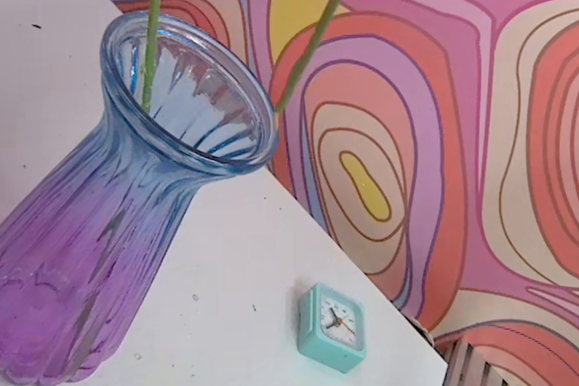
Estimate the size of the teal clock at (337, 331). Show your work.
Actual size ~ 6.8 cm
Opposite edges: (299, 312), (364, 344)
Size in pixels = sqrt((364 - 299)**2 + (344 - 312)**2) = 72 px
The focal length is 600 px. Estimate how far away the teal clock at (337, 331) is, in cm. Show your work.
Distance = focal length * actual size / size in pixels = 600 * 6.8 / 72 = 56.7 cm
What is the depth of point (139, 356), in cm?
44.5
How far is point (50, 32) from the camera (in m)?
0.60
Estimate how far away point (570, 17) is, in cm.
59.4
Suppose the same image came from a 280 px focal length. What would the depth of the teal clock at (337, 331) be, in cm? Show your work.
Distance = focal length * actual size / size in pixels = 280 * 6.8 / 72 = 26.4 cm
